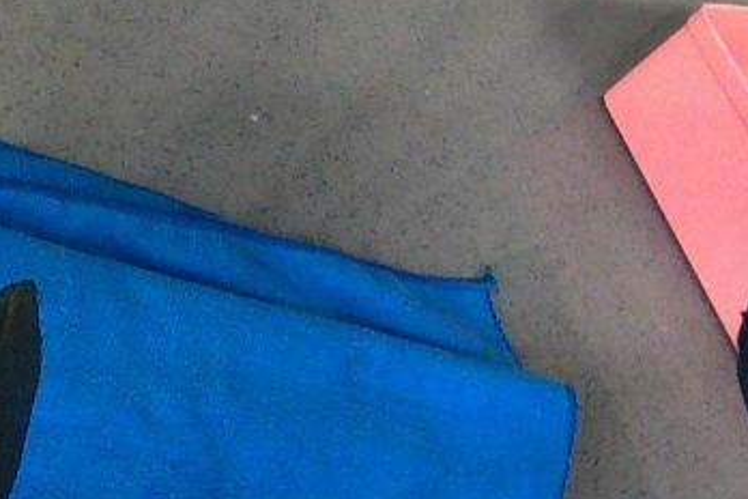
1. How much should the claw move across and up or down to aim at the towel located at (200, 431)? In meters, please. Answer in a sentence.
Translate 0.050m left and 0.204m down.
2. Estimate how much forward motion is left before the fingertips draw level with the towel located at (200, 431). In meters, please. Tell me briefly.
Around 0.162m forward.
